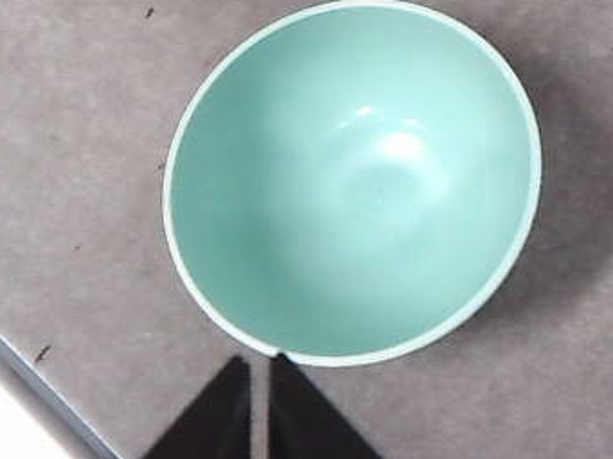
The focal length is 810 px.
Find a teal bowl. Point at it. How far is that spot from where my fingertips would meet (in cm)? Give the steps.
Where the fingertips would meet: at (261, 381), depth ≈ 12.3 cm
Teal bowl: at (353, 180), depth ≈ 30.1 cm
Forward = object depth − fingertip depth = 30.1 − 12.3 = 17.8 cm
Right of the fingertips ≈ 3.6 cm
Down from the fingertips ≈ -3.2 cm
Distance = √(forward² + right² + down²) = √(17.8² + 3.6² + (-3.2)²) = 18.4 cm
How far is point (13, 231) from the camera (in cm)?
36.1
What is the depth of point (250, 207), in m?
0.294
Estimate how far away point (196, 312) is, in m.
0.316
